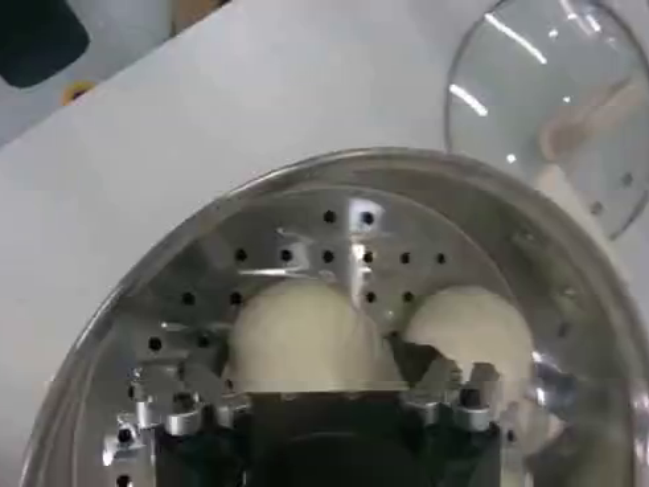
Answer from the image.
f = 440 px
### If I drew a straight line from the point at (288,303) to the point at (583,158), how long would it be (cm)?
41.6 centimeters.

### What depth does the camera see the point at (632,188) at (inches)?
20.4 inches.

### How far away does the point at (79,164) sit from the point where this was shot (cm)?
34.2 centimeters.

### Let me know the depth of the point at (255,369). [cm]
19.6 centimeters.

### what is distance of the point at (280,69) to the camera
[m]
0.401 meters.

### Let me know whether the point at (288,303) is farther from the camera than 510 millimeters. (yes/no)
No.

